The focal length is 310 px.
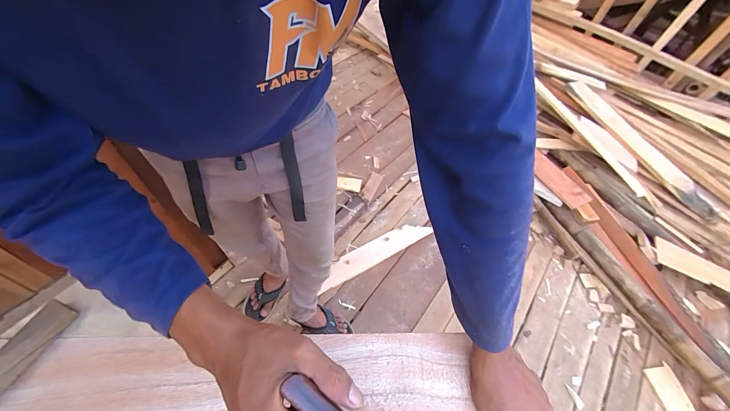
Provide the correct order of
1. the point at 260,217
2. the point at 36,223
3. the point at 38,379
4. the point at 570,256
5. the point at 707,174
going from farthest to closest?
the point at 707,174 > the point at 570,256 > the point at 260,217 > the point at 38,379 > the point at 36,223

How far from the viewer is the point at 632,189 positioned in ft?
4.67

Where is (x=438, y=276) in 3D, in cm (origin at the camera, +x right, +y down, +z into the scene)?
(30.4, 29.3, 126.3)

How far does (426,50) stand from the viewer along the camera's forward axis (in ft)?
0.74

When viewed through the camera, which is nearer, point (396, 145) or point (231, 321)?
point (231, 321)

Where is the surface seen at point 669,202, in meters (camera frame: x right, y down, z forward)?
(1.464, -0.014, 1.476)

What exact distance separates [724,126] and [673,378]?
4.826 feet

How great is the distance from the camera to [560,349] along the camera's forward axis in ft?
3.85

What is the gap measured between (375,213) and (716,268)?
1.53 meters

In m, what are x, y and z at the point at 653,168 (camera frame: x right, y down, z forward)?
(1.427, -0.182, 1.515)

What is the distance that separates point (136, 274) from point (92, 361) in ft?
0.54

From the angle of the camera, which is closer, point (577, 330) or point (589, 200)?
point (577, 330)

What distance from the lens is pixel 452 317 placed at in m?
1.16

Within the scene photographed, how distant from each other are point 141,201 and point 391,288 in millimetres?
1032

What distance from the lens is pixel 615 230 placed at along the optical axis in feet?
4.60

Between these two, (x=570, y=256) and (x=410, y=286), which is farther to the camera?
(x=570, y=256)

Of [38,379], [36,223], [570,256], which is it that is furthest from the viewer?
[570,256]

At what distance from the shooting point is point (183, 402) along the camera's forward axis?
310mm

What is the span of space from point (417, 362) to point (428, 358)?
0.01 m

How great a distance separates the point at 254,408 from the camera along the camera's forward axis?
0.668ft

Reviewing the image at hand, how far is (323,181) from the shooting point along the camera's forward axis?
628 millimetres

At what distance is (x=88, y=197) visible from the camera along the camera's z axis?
26.0 centimetres

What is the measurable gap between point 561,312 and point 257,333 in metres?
1.40
